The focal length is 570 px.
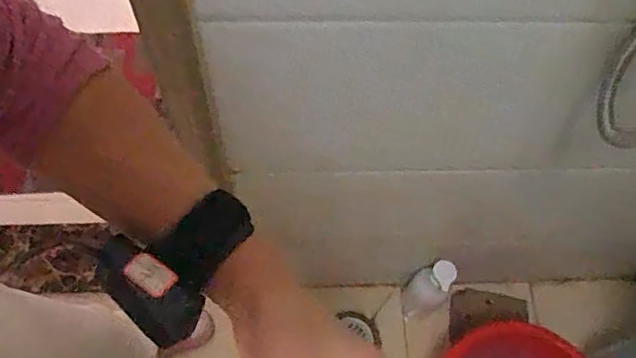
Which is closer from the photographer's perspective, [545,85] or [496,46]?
[496,46]

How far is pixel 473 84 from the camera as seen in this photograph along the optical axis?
2.025 ft

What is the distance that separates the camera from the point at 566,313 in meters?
1.259

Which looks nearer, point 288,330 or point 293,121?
point 288,330

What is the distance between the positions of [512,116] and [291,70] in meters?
0.271

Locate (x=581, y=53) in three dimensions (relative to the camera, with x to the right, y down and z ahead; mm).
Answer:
(262, -125, 568)

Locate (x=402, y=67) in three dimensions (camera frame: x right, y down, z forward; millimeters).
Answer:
(87, -115, 588)

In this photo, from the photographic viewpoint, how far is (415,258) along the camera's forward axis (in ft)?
3.631

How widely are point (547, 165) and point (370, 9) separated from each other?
0.394 meters

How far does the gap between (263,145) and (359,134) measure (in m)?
0.121

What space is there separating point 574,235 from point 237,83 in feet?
2.315

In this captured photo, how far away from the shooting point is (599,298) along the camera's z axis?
1.259m

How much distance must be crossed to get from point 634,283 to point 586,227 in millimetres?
343

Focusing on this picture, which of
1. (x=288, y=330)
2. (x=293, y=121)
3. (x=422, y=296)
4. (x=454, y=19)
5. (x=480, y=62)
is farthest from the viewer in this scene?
(x=422, y=296)

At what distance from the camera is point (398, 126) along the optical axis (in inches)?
26.97

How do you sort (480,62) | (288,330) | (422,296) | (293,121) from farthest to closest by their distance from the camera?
(422,296)
(293,121)
(480,62)
(288,330)

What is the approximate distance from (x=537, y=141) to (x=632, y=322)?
717mm

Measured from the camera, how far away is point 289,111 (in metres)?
0.659

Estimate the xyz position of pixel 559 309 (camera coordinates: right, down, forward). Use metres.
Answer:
(0.538, 0.291, 1.275)

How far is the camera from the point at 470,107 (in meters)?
0.657

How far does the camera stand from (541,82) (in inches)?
24.04

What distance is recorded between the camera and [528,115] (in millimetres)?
669
